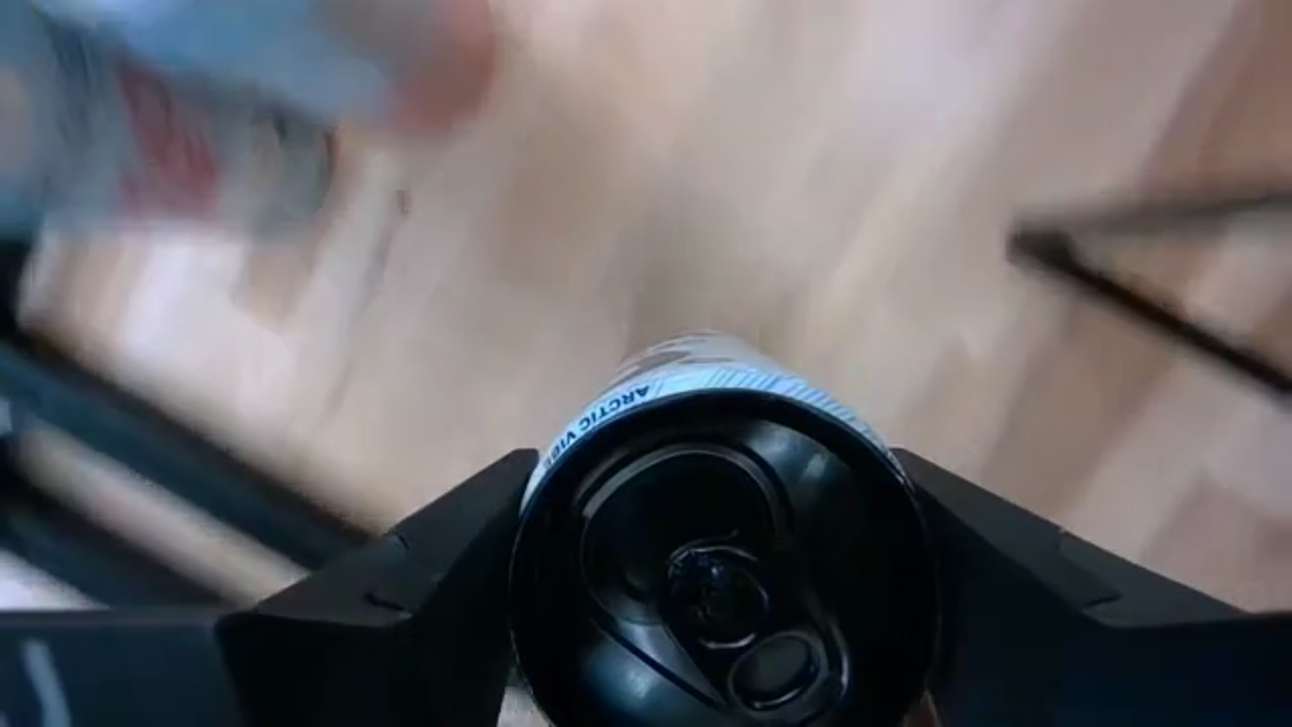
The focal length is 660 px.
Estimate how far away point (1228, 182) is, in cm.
21.1
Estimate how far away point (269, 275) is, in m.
0.23
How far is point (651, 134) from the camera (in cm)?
21.9
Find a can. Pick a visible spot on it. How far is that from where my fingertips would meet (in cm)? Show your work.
Where the fingertips would meet: pixel (710, 483), depth: about 11.0 cm
Can: pixel (723, 578), depth: about 7.8 cm
Ahead = object depth - fingertip depth = 7.8 - 11.0 = -3.2 cm
Right of the fingertips: about -0.1 cm
Down from the fingertips: about 0.6 cm
Distance = sqrt(ahead^2 + right^2 + down^2) = sqrt((-3.2)^2 + (-0.1)^2 + 0.6^2) = 3.3 cm
